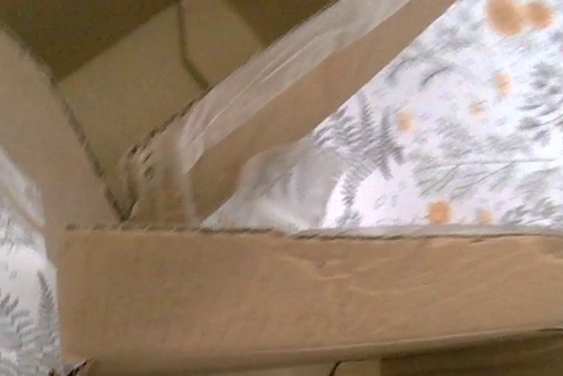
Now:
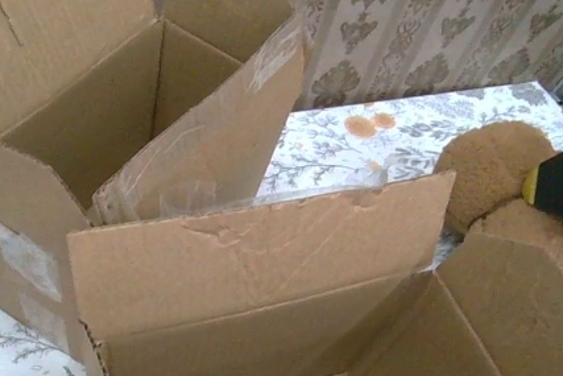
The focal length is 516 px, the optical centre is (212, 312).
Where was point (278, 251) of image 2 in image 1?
[399, 293]
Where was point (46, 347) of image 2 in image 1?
[19, 241]
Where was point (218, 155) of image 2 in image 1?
[346, 73]
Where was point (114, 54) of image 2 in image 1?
out of view
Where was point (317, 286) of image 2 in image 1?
[422, 333]
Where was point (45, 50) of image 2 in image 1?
out of view
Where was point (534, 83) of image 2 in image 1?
out of view
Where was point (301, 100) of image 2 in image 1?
out of view
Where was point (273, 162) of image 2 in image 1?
hidden
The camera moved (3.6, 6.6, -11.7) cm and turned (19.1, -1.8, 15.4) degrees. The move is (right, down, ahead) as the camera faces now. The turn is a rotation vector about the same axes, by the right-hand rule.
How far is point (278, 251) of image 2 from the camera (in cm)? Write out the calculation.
In image 1: (399, 293)
Lens distortion: small
Corrected for the turn = (399, 293) rotated by (-19.1, 1.8, -15.4) degrees = (434, 414)
Disparity in y = 414 - 251 = 163 px
Pixels from centre = 414 - 312 = 102 px
Depth = (focal length · move down - pixels from centre · move ahead) / disparity = (516 · 6.6 - 102 · (-11.7)) / 163 = (3405.6 - (-1193.4)) / 163 = 4599 / 163 = 28.2 cm
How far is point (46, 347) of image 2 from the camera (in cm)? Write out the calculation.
In image 1: (19, 241)
Lens distortion: small
Corrected for the turn = (19, 241) rotated by (-19.1, 1.8, -15.4) degrees = (44, 466)
Disparity in y = 466 - 347 = 119 px
Pixels from centre = 466 - 312 = 154 px
Depth = (focal length · move down - pixels from centre · move ahead) / disparity = (516 · 6.6 - 154 · (-11.7)) / 119 = (3405.6 - (-1801.8)) / 119 = 5207.4 / 119 = 43.8 cm
